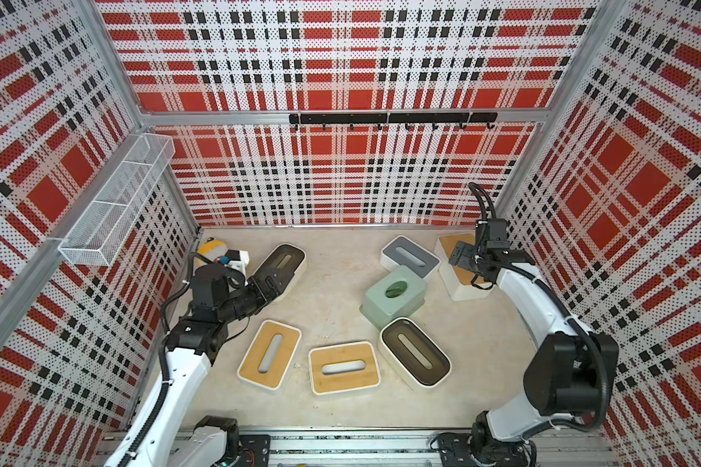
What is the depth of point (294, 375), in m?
0.87
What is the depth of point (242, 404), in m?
0.83
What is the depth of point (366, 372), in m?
0.83
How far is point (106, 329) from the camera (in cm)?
79.2
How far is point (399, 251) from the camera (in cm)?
109.9
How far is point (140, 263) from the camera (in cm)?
94.0
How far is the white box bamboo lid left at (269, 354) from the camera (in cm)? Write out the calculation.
Actual span ~ 17.6 cm
Opposite edges: (258, 386), (280, 322)
Apparent span = sqrt((280 - 258)**2 + (386 - 322)**2) = 68 px
Focal length ~ 310 px
Depth = focal length * actual span / apparent span = 310 * 17.6 / 68 = 80.2 cm
